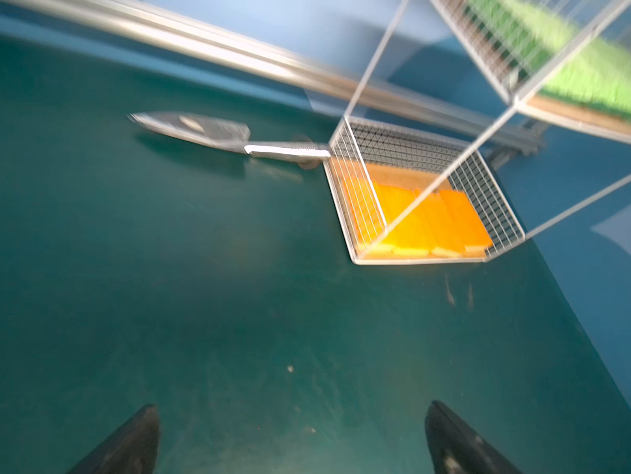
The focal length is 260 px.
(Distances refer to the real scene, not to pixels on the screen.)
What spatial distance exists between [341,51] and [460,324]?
1.522 ft

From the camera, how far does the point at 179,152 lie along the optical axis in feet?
1.186

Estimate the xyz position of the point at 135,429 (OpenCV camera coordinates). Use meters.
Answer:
(-0.053, 0.053, 0.070)

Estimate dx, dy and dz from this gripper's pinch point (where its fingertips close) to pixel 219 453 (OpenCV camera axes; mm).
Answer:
(-80, 127, 133)

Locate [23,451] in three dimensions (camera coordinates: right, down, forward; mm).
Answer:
(-225, 153, 172)

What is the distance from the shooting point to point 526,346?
1.520 ft

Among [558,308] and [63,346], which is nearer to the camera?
[63,346]

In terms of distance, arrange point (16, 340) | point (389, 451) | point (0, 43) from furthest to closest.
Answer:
point (0, 43), point (389, 451), point (16, 340)

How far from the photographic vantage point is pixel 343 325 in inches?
13.34

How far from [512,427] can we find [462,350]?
0.108 meters

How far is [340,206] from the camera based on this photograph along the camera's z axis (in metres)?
0.426

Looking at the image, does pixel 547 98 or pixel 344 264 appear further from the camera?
pixel 344 264

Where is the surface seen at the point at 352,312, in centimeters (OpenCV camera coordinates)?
(4.8, 9.5, 35.3)

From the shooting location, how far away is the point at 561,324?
20.98 inches

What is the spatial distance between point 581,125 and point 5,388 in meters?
0.515

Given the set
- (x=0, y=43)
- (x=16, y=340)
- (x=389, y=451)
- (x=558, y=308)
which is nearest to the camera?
(x=16, y=340)

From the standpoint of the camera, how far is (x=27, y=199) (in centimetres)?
25.6

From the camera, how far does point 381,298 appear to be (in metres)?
0.384

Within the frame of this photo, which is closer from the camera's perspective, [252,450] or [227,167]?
[252,450]

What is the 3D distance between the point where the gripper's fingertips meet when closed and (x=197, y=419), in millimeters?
199

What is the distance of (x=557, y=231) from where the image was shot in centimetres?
62.0

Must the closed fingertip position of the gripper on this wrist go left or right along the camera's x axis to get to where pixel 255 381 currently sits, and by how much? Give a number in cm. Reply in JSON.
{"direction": "left", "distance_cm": 5.5}

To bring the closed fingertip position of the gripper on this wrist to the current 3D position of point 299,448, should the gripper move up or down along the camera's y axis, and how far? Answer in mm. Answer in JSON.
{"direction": "down", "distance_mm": 140}

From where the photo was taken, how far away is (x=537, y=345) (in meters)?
0.476

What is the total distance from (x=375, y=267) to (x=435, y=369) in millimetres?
150

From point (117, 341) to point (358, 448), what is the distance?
0.268 meters

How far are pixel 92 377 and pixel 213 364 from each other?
103 mm
